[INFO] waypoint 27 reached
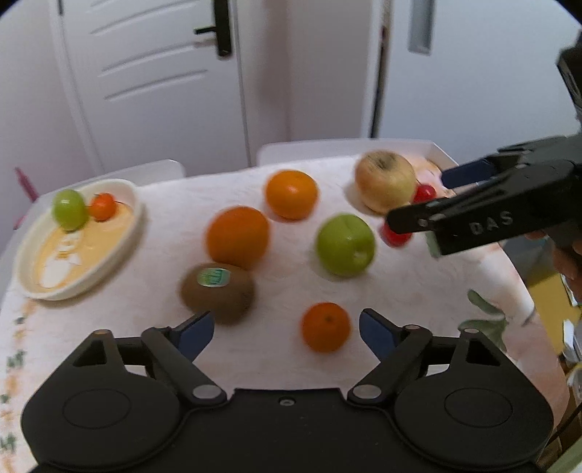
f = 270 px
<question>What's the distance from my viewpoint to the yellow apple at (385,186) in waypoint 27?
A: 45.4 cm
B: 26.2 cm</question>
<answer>B: 26.2 cm</answer>
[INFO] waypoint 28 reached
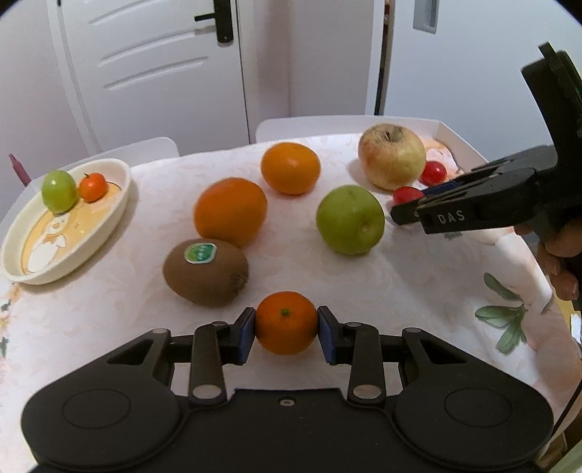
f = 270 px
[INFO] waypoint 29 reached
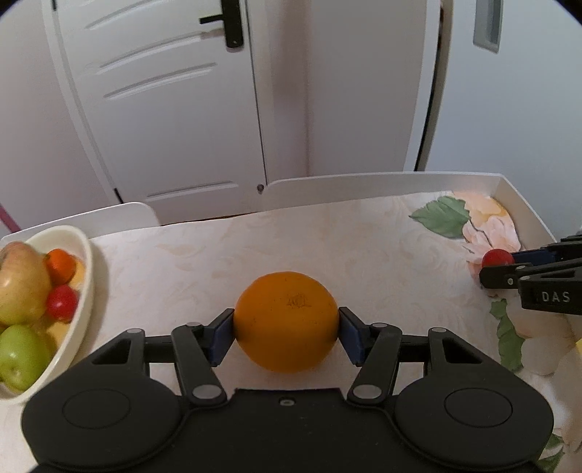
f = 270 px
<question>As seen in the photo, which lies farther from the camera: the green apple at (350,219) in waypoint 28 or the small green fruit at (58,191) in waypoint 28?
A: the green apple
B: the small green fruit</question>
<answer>B: the small green fruit</answer>
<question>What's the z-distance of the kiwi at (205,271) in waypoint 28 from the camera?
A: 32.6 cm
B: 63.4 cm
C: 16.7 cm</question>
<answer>C: 16.7 cm</answer>
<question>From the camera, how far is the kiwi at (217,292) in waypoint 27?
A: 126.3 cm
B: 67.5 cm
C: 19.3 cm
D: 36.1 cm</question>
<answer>C: 19.3 cm</answer>
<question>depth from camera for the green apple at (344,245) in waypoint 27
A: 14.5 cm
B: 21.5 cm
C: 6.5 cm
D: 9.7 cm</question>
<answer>B: 21.5 cm</answer>
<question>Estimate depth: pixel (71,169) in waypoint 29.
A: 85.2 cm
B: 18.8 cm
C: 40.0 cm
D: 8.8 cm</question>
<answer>A: 85.2 cm</answer>
